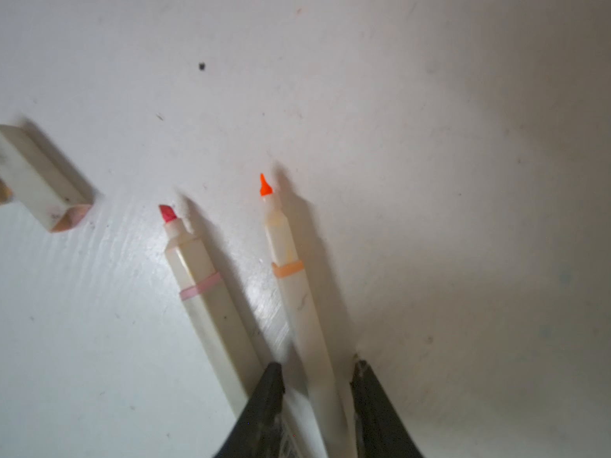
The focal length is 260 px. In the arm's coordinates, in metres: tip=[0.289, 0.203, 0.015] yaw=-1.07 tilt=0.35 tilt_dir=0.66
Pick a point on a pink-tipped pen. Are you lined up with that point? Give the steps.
Pink-tipped pen: at (209, 309)
Where the gripper would land: (315, 368)
Gap right in the image ≈ -0.034 m
Gap up in the image ≈ 0.025 m
Image right, in the arm's axes = (cos(yaw), sin(yaw)) = (cos(-1.07), sin(-1.07)) = (0.480, -0.877)
Image up, in the arm's axes = (-sin(yaw), cos(yaw)) = (0.877, 0.480)
Move = gap right * image right + gap up * image up = -0.034 * (0.480, -0.877) + 0.025 * (0.877, 0.480) = (0.006, 0.042) m
Goal = tip + move = (0.289, 0.203) + (0.006, 0.042) = (0.295, 0.245) m
Distance to move = sqrt(0.006^2 + 0.042^2) = 0.042 m
Lined up (within 0.02 m)? 0.042 >= 0.02, so no
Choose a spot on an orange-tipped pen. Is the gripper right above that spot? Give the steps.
Orange-tipped pen: at (290, 292)
Where the gripper would land: (315, 368)
Gap right in the image ≈ -0.008 m
Gap up in the image ≈ 0.031 m
Image right, in the arm's axes = (cos(yaw), sin(yaw)) = (cos(-1.07), sin(-1.07)) = (0.480, -0.877)
Image up, in the arm's axes = (-sin(yaw), cos(yaw)) = (0.877, 0.480)
Move = gap right * image right + gap up * image up = -0.008 * (0.480, -0.877) + 0.031 * (0.877, 0.480) = (0.023, 0.022) m
Goal = tip + move = (0.289, 0.203) + (0.023, 0.022) = (0.312, 0.225) m
Distance to move = sqrt(0.023^2 + 0.022^2) = 0.032 m
Lined up (within 0.02 m)? 0.032 >= 0.02, so no
